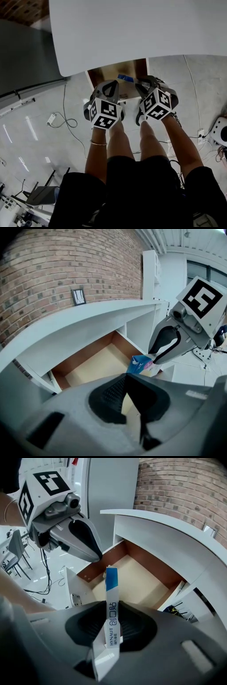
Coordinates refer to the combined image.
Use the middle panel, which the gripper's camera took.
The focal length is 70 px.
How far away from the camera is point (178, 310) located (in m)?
0.081

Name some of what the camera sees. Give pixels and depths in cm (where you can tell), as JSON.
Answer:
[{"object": "drawer", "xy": [91, 364], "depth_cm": 28.8}, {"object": "box", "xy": [140, 364], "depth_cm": 12.5}, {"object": "brick wall", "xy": [61, 268]}]

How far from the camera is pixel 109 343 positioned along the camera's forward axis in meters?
0.362

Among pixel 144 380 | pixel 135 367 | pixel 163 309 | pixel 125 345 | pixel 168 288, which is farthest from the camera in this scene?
pixel 168 288

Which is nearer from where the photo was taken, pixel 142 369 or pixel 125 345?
pixel 142 369

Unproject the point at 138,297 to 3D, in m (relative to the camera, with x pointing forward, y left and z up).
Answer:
(1.245, -0.536, 1.020)

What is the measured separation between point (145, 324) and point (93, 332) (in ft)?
2.282

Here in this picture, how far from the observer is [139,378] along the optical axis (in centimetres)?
8.8

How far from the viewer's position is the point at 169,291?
4.543 feet

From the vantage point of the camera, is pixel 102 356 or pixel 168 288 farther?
pixel 168 288

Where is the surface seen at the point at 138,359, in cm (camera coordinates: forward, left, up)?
(12.8, -5.1, -3.4)

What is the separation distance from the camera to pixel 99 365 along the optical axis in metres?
0.294

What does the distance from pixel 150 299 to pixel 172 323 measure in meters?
1.522

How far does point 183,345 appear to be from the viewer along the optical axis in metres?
0.089

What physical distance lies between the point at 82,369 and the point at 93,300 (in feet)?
2.241

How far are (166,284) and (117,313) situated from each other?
267.0 cm

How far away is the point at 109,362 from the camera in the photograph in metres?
0.310

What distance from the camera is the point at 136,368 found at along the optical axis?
0.422 ft
